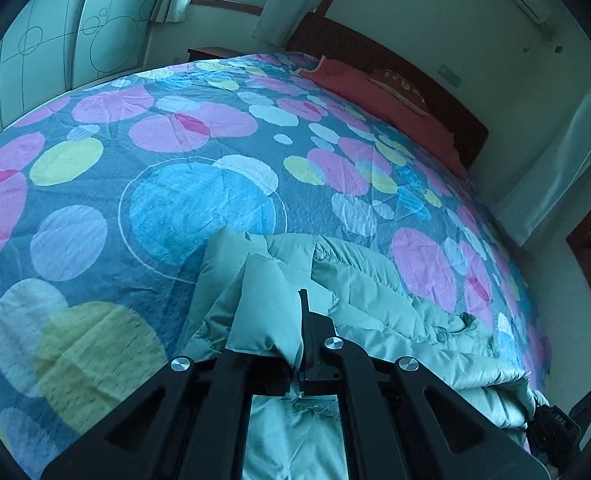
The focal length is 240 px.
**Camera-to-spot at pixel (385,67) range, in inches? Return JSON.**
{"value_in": 43.2}

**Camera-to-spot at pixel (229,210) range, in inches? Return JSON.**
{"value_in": 8.9}

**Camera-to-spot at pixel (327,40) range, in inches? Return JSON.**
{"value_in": 42.2}

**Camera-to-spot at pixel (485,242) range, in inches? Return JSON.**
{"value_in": 22.2}

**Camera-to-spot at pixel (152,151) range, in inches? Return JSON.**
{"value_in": 9.1}

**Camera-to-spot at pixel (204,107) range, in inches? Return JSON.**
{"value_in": 13.8}

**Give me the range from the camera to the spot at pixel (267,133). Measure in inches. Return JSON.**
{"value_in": 14.8}

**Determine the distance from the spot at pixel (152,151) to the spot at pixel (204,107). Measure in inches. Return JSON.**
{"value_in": 7.0}

